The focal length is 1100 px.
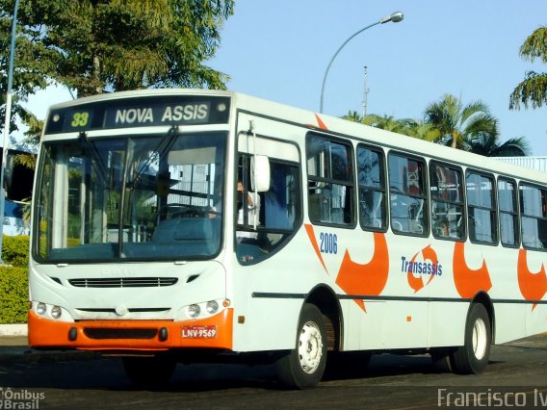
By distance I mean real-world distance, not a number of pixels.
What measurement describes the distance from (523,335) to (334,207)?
6.08 m

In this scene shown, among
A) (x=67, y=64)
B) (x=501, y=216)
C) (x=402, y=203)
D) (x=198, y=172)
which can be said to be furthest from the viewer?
(x=67, y=64)

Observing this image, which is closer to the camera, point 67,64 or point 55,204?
point 55,204

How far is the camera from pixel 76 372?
1560cm

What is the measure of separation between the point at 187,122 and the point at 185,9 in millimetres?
25135

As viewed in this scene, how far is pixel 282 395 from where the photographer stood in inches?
468

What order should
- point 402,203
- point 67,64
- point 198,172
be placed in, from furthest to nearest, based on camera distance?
point 67,64, point 402,203, point 198,172

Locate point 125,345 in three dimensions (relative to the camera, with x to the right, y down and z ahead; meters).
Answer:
(-1.50, 1.42, 11.18)

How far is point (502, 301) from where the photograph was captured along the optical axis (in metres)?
17.0

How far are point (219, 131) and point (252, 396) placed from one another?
9.48 feet

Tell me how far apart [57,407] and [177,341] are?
1321mm

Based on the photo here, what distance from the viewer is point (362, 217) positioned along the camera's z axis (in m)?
13.5

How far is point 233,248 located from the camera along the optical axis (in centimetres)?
1102

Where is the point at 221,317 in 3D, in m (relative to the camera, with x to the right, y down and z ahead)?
(-0.52, 1.11, 10.86)

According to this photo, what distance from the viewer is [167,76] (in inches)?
1401

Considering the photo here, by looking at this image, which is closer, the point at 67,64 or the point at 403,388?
the point at 403,388

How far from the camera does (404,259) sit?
14.3m

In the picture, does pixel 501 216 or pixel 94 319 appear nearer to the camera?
pixel 94 319

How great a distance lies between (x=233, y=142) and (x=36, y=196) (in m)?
2.40

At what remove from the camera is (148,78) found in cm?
3410

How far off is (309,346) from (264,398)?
1.13m

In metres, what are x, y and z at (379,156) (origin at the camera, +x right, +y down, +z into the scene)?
(1.37, -0.62, 14.13)

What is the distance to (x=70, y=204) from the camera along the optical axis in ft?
38.8
